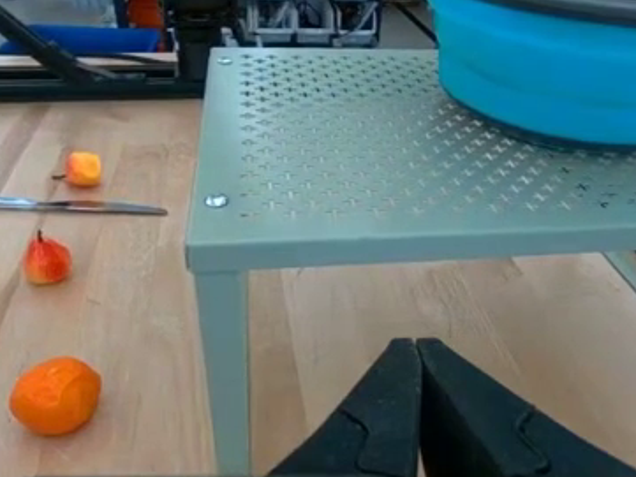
Q1. The small orange fruit at (x=55, y=398) narrower than 3 inches? Reply YES or NO.
A1. YES

Q2. In comparison with the small orange fruit at (x=55, y=398), is the blue bowl at (x=598, y=73) positioned left or right in the photo?
A2. right

Q3. In the image, should the blue bowl at (x=598, y=73) move up or down to reach the small orange fruit at (x=55, y=398)?
A3. down

